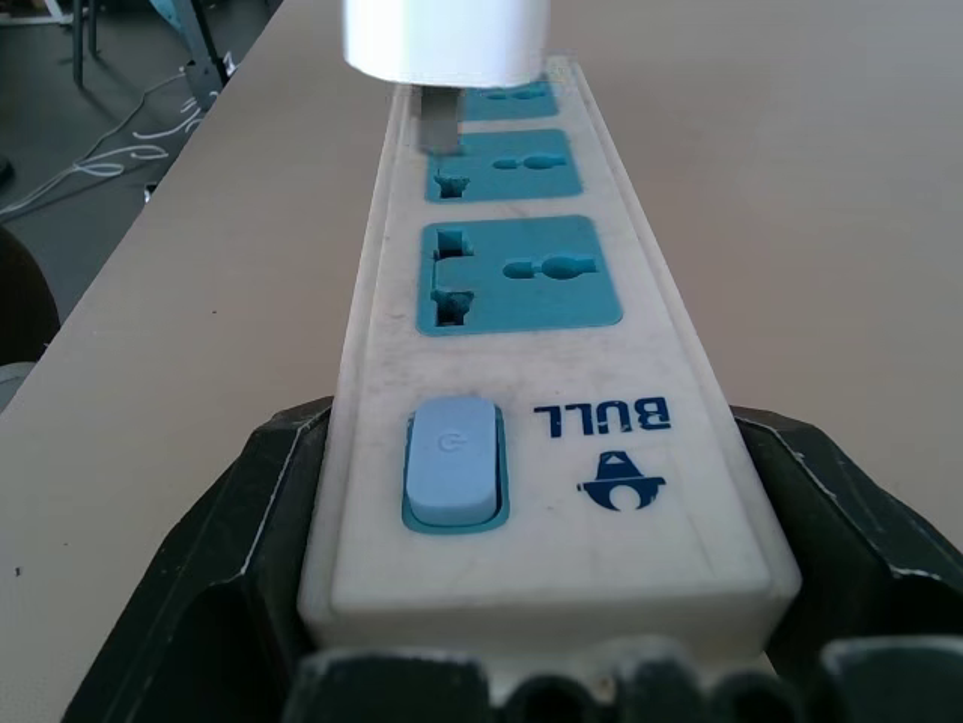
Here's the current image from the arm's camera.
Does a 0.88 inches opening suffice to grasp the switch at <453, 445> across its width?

yes

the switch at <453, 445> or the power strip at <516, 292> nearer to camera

the switch

